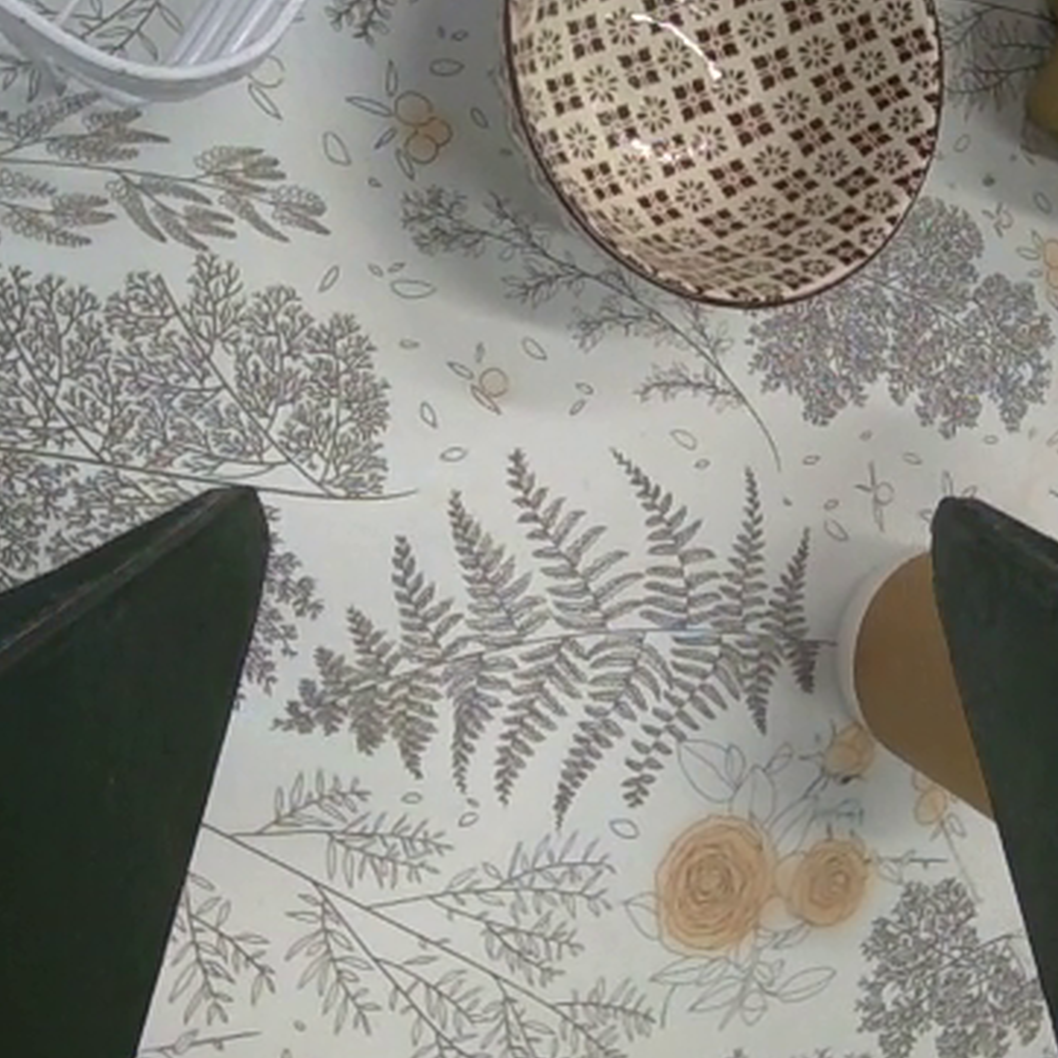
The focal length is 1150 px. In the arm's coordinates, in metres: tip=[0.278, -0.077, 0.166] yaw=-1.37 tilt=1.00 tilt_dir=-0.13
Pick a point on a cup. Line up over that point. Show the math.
Cup: at (892, 647)
Going straight down, the gripper lands at: (326, 476)
Gap right in the image ≈ 0.148 m
Gap up in the image ≈ -0.048 m
Image right, in the arm's axes = (cos(yaw), sin(yaw)) = (cos(-1.37), sin(-1.37)) = (0.199, -0.980)
Image up, in the arm's axes = (-sin(yaw), cos(yaw)) = (0.980, 0.199)
Move = gap right × image right + gap up × image up = 0.148 × (0.199, -0.980) + (-0.048) × (0.980, 0.199) = (-0.018, -0.155) m
Goal = tip + move = (0.278, -0.077) + (-0.018, -0.155) = (0.260, -0.232) m
Distance to move = √((-0.018)² + (-0.155)²) = 0.156 m
Lined up before the move (within 0.02 m)? 0.156 ≥ 0.02, so no
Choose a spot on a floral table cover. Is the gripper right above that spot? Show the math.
Floral table cover: at (553, 811)
Going straight down, the gripper lands at: (326, 476)
Gap right in the image ≈ 0.062 m
Gap up in the image ≈ -0.090 m
Image right, in the arm's axes = (cos(yaw), sin(yaw)) = (cos(-1.37), sin(-1.37)) = (0.199, -0.980)
Image up, in the arm's axes = (-sin(yaw), cos(yaw)) = (0.980, 0.199)
Move = gap right × image right + gap up × image up = 0.062 × (0.199, -0.980) + (-0.090) × (0.980, 0.199) = (-0.076, -0.079) m
Goal = tip + move = (0.278, -0.077) + (-0.076, -0.079) = (0.202, -0.156) m
Distance to move = √((-0.076)² + (-0.079)²) = 0.110 m
Lined up (within 0.02 m)? 0.110 ≥ 0.02, so no
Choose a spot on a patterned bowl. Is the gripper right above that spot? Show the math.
Patterned bowl: at (723, 33)
Going straight down, the gripper lands at: (326, 476)
Gap right in the image ≈ 0.100 m
Gap up in the image ≈ 0.119 m
Image right, in the arm's axes = (cos(yaw), sin(yaw)) = (cos(-1.37), sin(-1.37)) = (0.199, -0.980)
Image up, in the arm's axes = (-sin(yaw), cos(yaw)) = (0.980, 0.199)
Move = gap right × image right + gap up × image up = 0.100 × (0.199, -0.980) + 0.119 × (0.980, 0.199) = (0.137, -0.074) m
Goal = tip + move = (0.278, -0.077) + (0.137, -0.074) = (0.415, -0.151) m
Distance to move = √(0.137² + (-0.074)²) = 0.156 m
Lined up (within 0.02 m)? 0.156 ≥ 0.02, so no
